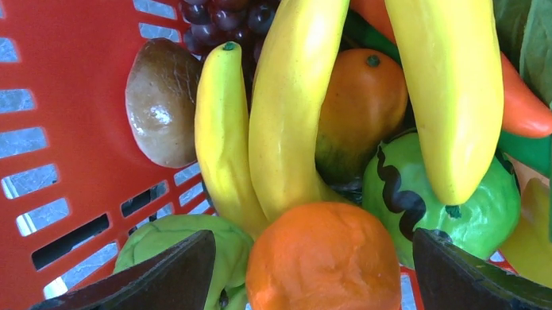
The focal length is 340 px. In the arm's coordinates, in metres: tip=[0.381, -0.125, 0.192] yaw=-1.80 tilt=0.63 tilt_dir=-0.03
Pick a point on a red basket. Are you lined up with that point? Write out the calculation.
Red basket: pixel (74, 40)
Going straight down, the gripper lands at: (312, 234)
Gap right in the image ≈ -0.110 m
Gap up in the image ≈ 0.083 m
Image right, in the arm's axes = (cos(yaw), sin(yaw)) = (cos(-1.80), sin(-1.80)) = (-0.227, -0.974)
Image up, in the arm's axes = (-sin(yaw), cos(yaw)) = (0.974, -0.227)
Move = gap right × image right + gap up × image up = -0.110 × (-0.227, -0.974) + 0.083 × (0.974, -0.227) = (0.106, 0.088) m
New position = tip + move = (0.381, -0.125) + (0.106, 0.088) = (0.487, -0.037) m
Distance to move = √(0.106² + 0.088²) = 0.138 m
Lined up (within 0.02 m)? 0.138 ≥ 0.02, so no
